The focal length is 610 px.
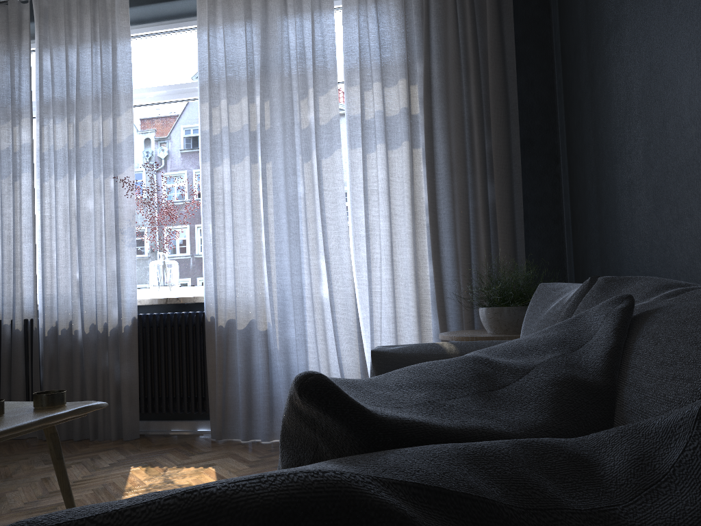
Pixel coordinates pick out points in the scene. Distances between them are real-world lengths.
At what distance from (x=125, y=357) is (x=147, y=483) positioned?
3.62 ft

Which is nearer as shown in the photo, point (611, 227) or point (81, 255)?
point (611, 227)

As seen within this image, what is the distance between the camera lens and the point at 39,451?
3.42 meters

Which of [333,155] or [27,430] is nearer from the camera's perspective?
[27,430]

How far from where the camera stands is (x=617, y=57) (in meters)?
2.06

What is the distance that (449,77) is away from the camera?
130 inches

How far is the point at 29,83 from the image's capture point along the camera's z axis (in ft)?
12.7

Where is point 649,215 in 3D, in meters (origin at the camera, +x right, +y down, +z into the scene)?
(0.88, -0.17, 1.78)

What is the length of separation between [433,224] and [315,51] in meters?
1.19

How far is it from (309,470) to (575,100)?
290 centimetres

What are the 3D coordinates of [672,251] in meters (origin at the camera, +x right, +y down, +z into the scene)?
(0.85, -0.06, 1.60)

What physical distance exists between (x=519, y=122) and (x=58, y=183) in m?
2.78

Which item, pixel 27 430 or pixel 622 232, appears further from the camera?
pixel 622 232

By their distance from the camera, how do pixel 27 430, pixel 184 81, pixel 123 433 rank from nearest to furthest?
pixel 27 430
pixel 123 433
pixel 184 81

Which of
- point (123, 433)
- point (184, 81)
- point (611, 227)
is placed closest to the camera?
point (611, 227)

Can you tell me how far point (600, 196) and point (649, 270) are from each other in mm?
702

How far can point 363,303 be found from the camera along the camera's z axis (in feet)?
11.0

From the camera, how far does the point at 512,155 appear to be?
3234 millimetres

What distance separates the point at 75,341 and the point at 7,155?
130 cm

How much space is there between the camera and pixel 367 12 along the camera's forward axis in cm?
341

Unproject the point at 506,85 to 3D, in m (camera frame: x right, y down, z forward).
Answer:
(0.83, -1.00, 3.24)

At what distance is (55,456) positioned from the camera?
1.40m

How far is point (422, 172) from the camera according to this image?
10.8 ft
